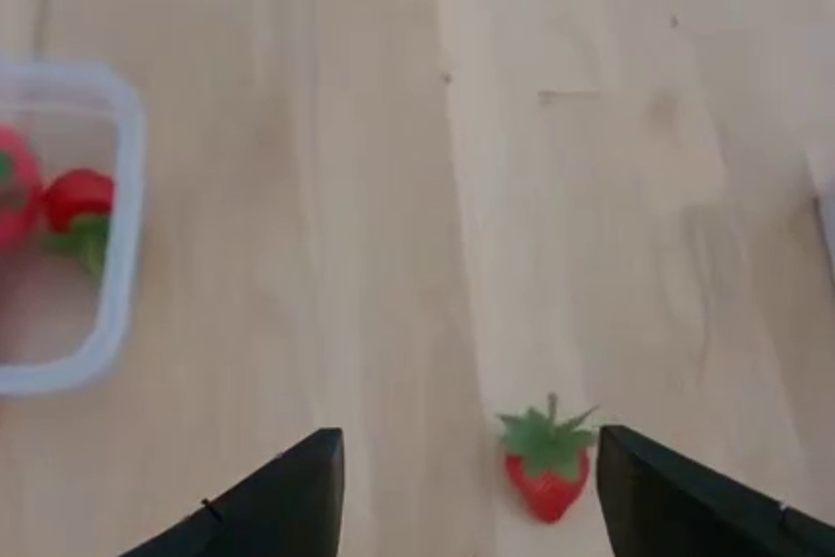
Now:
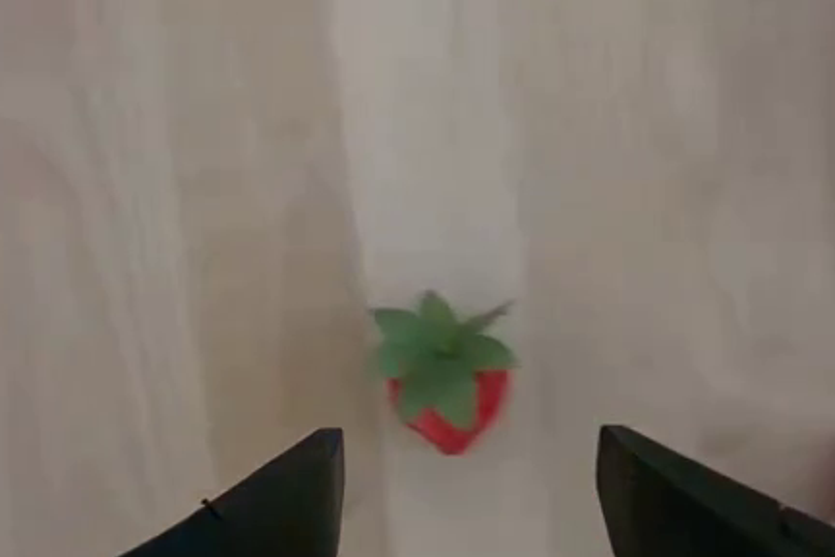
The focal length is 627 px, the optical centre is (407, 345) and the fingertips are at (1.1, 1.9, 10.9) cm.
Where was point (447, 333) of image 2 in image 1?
[551, 428]
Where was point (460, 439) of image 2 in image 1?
[559, 509]
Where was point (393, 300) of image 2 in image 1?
[509, 411]
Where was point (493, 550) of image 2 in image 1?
out of view
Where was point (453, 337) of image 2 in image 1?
[554, 431]
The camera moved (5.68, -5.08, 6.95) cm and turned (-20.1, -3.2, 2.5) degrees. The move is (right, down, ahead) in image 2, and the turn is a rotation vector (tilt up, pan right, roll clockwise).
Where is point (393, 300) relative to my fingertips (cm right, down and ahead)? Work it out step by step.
In image 1: (509, 411)
Lens distortion: small
Without the rotation = (509, 411) rotated by (20.1, 3.2, -2.5) degrees = (547, 182)
Shift in x = 547 - 393 = 154 px
Pixels from centre = 547 - 407 = 140 px
Depth = (focal length · move right - pixels from centre · move ahead) / shift = (627 · 5.68 - 140 · 6.95) / 154 = (3561.36 - 973) / 154 = 2588.36 / 154 = 16.8 cm
Right of the camera = (x - centre x) · depth / focal length = (393 - 407) · 16.8 / 627 = -0.4 cm
Down from the camera = (y - centre y) · depth / focal length = (300 - 345) · 16.8 / 627 = -1.2 cm
From the fingertips = (right, down, depth) - fingertips = (-0.4, -1.2, 16.8) - (1.1, 1.9, 10.9) = (-1.5, -3.1, 5.9) cm
Between the fingers? no
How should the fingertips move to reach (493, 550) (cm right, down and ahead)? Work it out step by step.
In image 1: out of view, so can't triangulate
Depth by eye ≈ 18.4 cm
Right of the camera = (x - centre x) · depth / focal length = (493 - 407) · 18.4 / 627 = 2.5 cm
Down from the camera = (y - centre y) · depth / focal length = (550 - 345) · 18.4 / 627 = 6.0 cm
From the fingertips = (right, down, depth) - fingertips = (2.5, 6.0, 18.4) - (1.1, 1.9, 10.9) = (1.4, 4.1, 7.5) cm
Between the fingers? no
